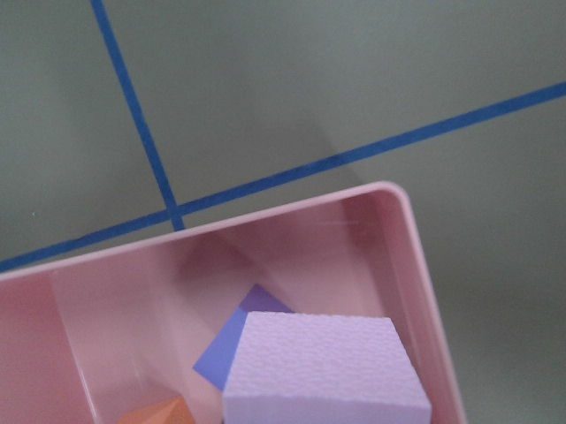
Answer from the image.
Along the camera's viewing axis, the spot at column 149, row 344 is 0.37 metres out.
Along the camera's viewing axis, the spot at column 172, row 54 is 0.34 metres out.
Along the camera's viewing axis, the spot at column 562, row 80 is 0.30 metres out.
